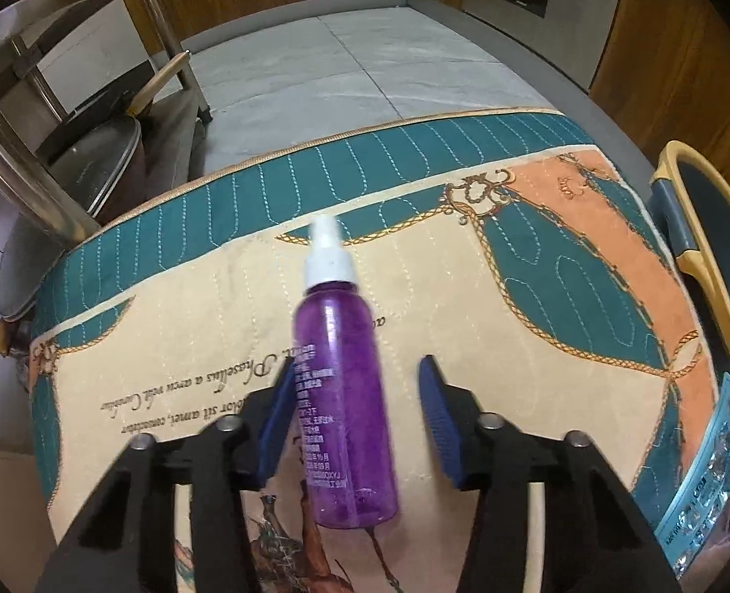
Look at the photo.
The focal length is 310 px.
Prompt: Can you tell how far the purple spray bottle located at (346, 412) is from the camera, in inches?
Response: 3.7

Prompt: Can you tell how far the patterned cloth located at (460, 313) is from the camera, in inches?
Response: 5.2

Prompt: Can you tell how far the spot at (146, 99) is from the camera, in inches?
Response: 12.4

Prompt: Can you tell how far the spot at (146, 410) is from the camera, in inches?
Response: 4.7

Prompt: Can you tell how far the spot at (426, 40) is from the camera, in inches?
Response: 28.4

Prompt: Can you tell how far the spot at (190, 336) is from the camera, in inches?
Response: 5.3

